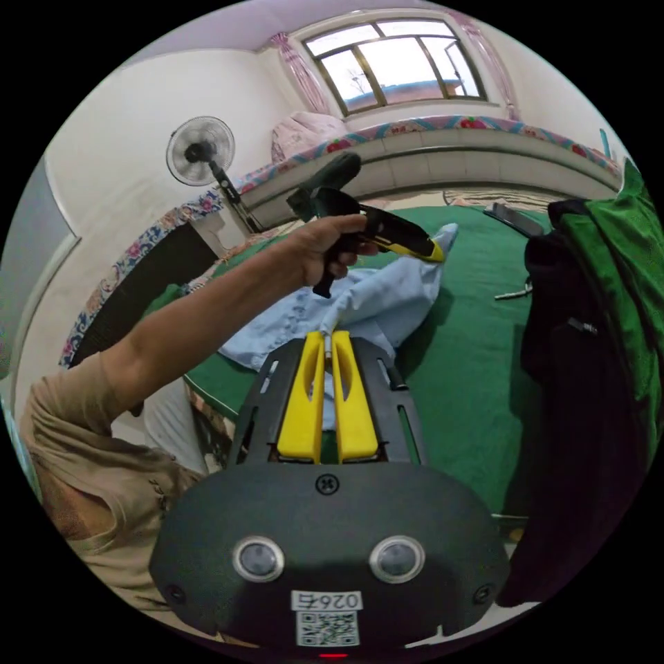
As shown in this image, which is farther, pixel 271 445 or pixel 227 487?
pixel 271 445

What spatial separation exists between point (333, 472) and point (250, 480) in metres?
0.025

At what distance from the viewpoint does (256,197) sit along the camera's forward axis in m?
1.523

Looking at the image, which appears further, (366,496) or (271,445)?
(271,445)

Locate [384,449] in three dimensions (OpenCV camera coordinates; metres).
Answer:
(0.018, 0.039, 0.060)

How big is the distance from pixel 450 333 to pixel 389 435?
30.3 cm

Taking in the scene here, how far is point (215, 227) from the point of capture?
59.89 inches

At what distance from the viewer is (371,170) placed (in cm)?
113.1

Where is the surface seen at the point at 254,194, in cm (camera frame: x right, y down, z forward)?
(-76.5, -138.5, 149.2)

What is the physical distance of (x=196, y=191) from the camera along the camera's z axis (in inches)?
48.38

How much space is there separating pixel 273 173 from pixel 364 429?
6.528 ft

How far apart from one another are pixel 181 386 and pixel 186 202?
1686mm

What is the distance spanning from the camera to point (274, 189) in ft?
4.707

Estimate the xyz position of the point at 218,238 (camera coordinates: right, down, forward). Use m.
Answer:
(-1.123, -0.966, 1.577)

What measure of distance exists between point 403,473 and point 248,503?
0.044m

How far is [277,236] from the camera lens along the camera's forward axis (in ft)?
3.676

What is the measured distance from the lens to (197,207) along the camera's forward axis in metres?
1.270

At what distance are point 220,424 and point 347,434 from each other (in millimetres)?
538

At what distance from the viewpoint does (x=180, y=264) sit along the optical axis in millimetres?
1266

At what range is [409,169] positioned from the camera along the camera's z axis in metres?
1.033
